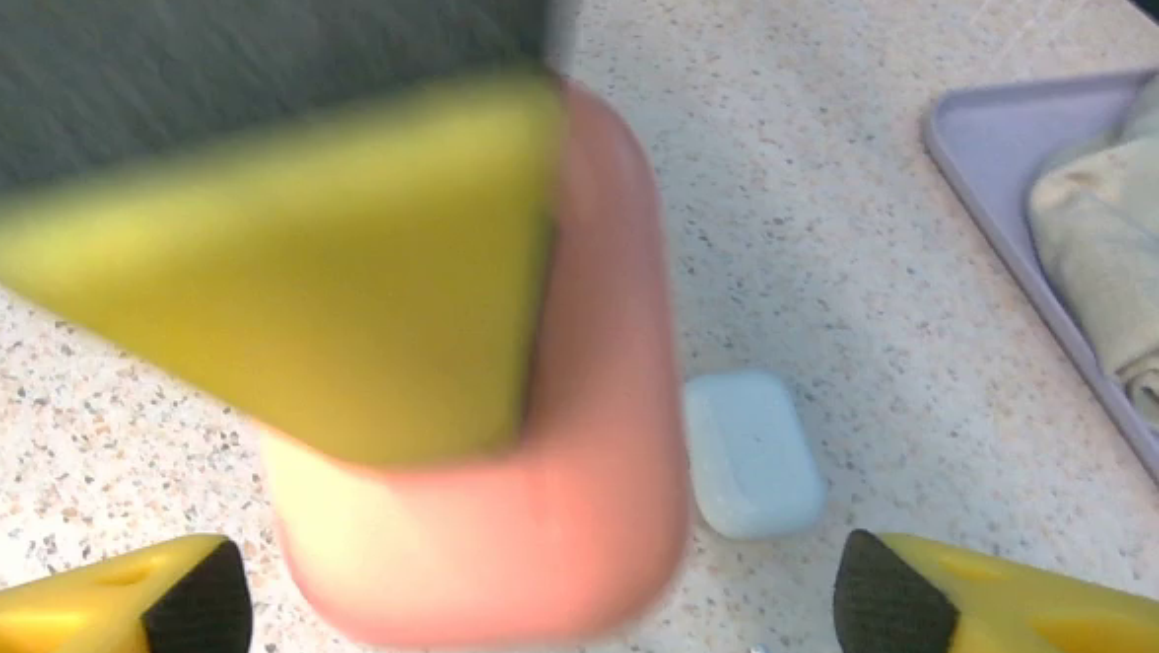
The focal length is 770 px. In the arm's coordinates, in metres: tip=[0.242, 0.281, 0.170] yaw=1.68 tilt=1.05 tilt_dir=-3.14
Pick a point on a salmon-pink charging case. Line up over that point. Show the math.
Salmon-pink charging case: at (552, 541)
Where the gripper would land: (542, 574)
Gap right in the image ≈ -0.003 m
Gap up in the image ≈ -0.003 m
Image right, in the arm's axes = (cos(yaw), sin(yaw)) = (cos(1.68), sin(1.68)) = (-0.109, 0.994)
Image up, in the arm's axes = (-sin(yaw), cos(yaw)) = (-0.994, -0.109)
Move = gap right × image right + gap up × image up = -0.003 × (-0.109, 0.994) + (-0.003) × (-0.994, -0.109) = (0.003, -0.003) m
Target = tip + move = (0.242, 0.281) + (0.003, -0.003) = (0.245, 0.278) m
Length of the move = √(0.003² + (-0.003)²) = 0.004 m
Lined up before moving (within 0.02 m)? 0.004 < 0.02, so yes
